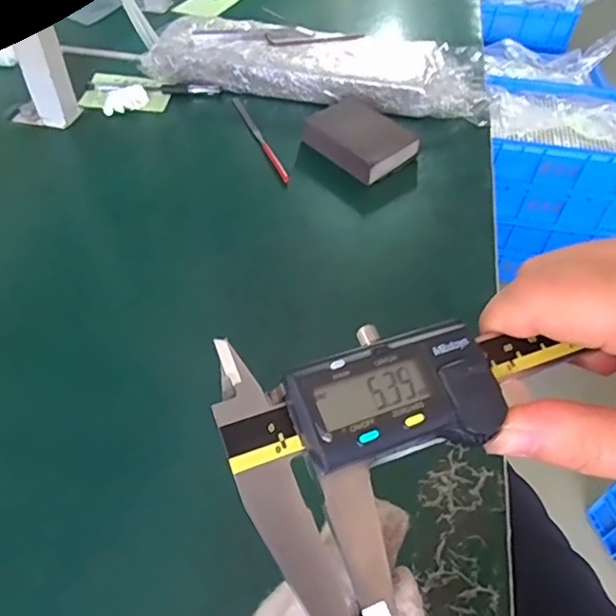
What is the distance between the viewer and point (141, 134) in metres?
0.582

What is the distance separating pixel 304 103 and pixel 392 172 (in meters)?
0.143

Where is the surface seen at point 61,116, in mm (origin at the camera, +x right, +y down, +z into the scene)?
(-244, -189, 556)

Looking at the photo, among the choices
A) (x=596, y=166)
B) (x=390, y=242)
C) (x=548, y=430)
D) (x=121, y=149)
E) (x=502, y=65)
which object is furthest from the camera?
(x=502, y=65)

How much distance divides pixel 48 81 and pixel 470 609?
1.803ft

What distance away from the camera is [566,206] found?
1.229m

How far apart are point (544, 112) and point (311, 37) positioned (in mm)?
782

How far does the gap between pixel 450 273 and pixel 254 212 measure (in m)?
0.222

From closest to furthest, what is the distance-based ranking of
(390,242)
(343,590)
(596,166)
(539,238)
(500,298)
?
(343,590)
(500,298)
(390,242)
(596,166)
(539,238)

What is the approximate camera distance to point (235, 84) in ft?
1.970

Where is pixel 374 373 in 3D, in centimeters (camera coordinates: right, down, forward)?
(1.8, 1.8, 15.7)

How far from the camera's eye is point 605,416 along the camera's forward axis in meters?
0.159

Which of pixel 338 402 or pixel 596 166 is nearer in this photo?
pixel 338 402

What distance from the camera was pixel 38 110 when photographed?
0.555m

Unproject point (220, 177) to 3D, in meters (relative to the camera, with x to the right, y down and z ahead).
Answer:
(-0.093, -0.139, 0.596)

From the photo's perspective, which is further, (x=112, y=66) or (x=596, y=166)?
(x=596, y=166)

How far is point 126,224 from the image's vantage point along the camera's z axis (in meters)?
0.593

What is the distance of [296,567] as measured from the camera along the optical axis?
137 millimetres

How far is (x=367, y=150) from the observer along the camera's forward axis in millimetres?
511

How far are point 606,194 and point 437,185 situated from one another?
2.794 ft

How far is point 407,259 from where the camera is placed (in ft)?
1.595

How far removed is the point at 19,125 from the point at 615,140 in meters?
1.140
